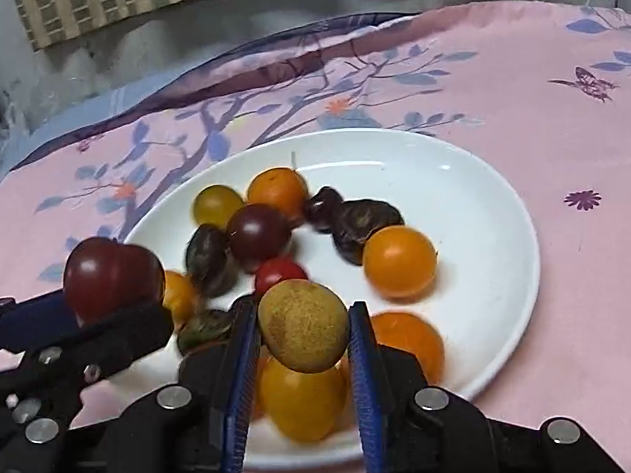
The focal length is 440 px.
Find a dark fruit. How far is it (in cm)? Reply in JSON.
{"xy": [259, 235], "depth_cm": 25.5}
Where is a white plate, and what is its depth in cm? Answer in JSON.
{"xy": [446, 192], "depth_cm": 27.8}
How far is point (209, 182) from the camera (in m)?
0.334
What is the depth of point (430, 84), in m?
0.442
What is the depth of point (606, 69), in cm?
38.2
